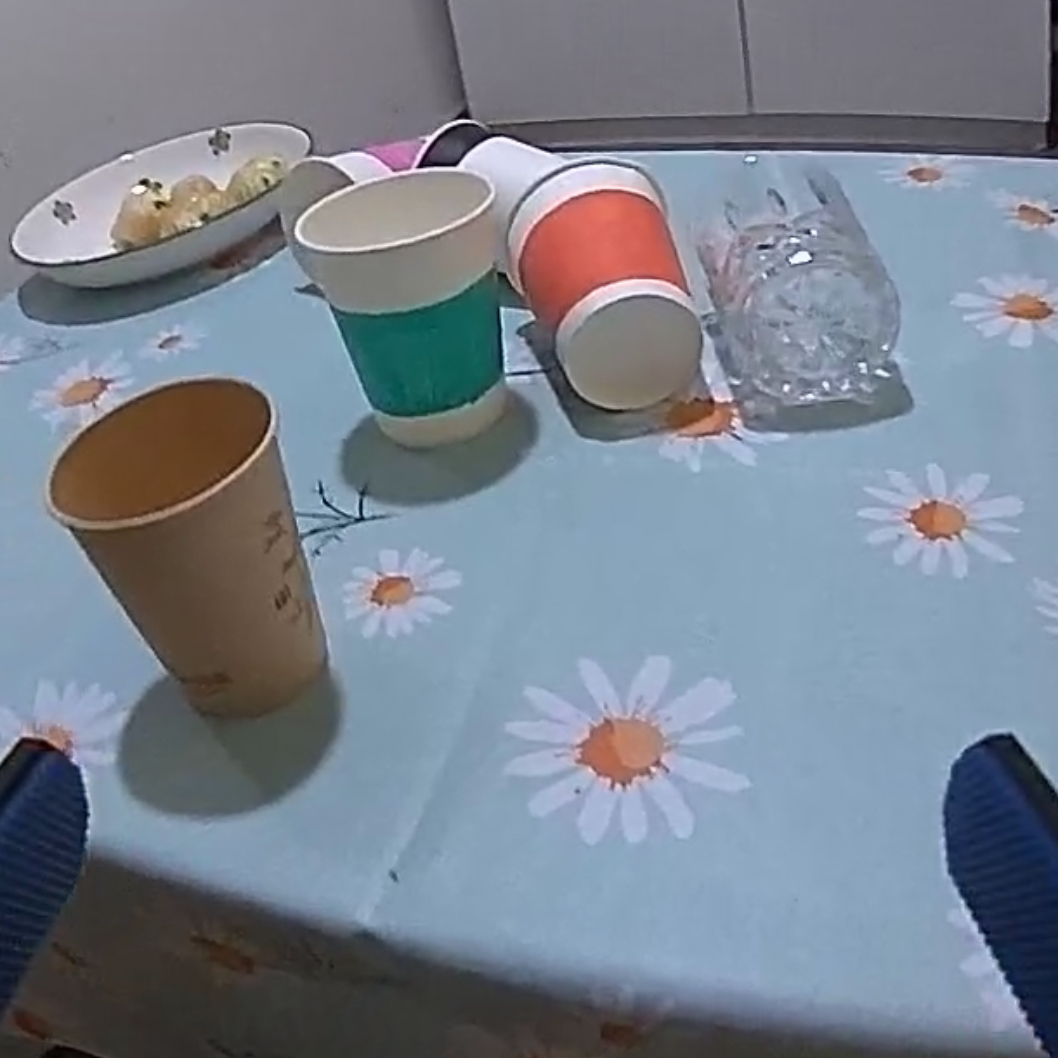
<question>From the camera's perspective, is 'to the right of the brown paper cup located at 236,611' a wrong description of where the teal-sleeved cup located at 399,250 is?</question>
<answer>No</answer>
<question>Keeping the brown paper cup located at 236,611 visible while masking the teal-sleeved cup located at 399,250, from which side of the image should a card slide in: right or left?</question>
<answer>Right</answer>
